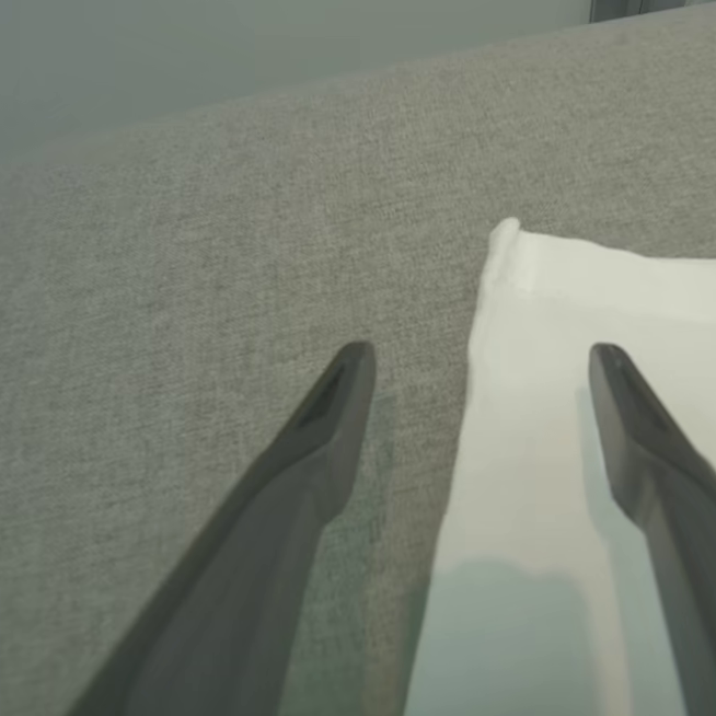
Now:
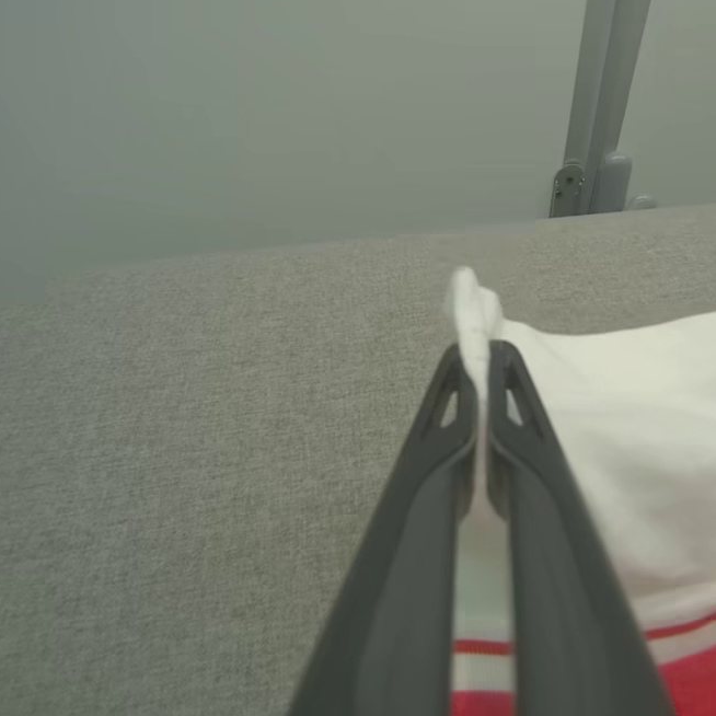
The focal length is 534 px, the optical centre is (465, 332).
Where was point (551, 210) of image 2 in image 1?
[592, 12]
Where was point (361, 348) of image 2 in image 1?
[321, 270]
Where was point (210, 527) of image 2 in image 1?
[109, 587]
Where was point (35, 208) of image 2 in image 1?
out of view
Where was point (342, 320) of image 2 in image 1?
[292, 223]
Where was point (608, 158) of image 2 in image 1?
out of view
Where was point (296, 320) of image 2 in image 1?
[225, 228]
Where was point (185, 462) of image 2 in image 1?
[72, 479]
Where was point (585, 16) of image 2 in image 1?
out of view
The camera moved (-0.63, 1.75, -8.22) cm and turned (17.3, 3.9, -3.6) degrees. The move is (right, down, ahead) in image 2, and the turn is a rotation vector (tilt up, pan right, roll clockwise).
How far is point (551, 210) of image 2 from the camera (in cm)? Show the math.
Match in image 1: (592, 12)
Lens distortion: small
With the camera's turn undone = (592, 12) rotated by (-17.3, -3.9, 3.6) degrees = (554, 211)
Shift in x = 554 - 551 = 3 px, too small to triangulate
Depth by eye ≈ 65.0 cm
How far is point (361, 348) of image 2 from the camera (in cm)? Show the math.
Match in image 1: (321, 270)
Lens distortion: small
With the camera's turn undone = (321, 270) rotated by (-17.3, -3.9, 3.6) degrees = (279, 423)
Shift in x = 279 - 361 = -82 px
Pixels from centre = 279 - 465 = -186 px
Depth = (focal length * move right - pixels from centre * move ahead) / shift = (534 * (-0.63) - (-186) * (-8.22)) / (-82) = (-336.42 - 1528.92) / (-82) = -1865.34 / (-82) = 22.7 cm
